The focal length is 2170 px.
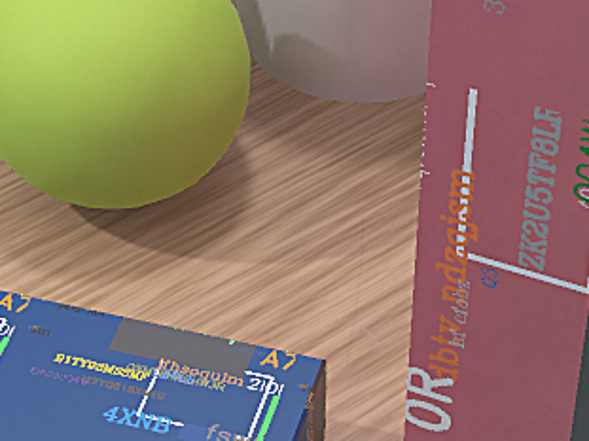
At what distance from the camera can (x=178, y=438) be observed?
43.7 cm

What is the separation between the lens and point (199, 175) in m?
0.51

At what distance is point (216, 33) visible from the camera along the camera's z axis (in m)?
0.50

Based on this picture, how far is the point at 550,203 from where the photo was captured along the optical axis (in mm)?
255
